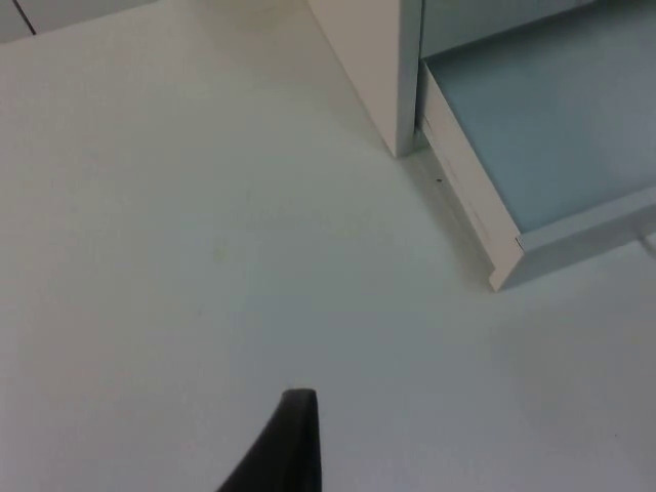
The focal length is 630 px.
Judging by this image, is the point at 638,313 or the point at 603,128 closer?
the point at 638,313

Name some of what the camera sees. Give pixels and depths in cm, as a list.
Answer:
- table (206, 257): 47.7 cm
- cabinet (369, 62): 48.7 cm

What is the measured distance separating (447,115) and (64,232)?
307mm

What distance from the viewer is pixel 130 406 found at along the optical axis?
423mm

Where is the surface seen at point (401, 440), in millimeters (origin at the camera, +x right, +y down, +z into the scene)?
(44, 116, 400)

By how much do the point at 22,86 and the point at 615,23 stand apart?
20.96 inches

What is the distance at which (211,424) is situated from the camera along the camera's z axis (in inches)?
16.26

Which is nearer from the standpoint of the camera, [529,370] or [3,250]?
[529,370]

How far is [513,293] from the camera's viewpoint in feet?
1.461

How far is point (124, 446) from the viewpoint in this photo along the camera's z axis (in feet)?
1.345

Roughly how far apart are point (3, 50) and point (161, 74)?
0.537ft

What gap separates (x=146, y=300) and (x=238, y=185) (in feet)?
0.388

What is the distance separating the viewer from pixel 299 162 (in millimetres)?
516

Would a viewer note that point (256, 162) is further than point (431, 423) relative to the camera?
Yes

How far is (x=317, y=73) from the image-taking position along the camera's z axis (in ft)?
1.850

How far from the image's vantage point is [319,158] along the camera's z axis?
517 millimetres

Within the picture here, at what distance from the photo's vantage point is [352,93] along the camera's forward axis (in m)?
0.550

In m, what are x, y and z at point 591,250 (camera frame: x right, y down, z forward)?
(0.180, -0.005, 0.438)
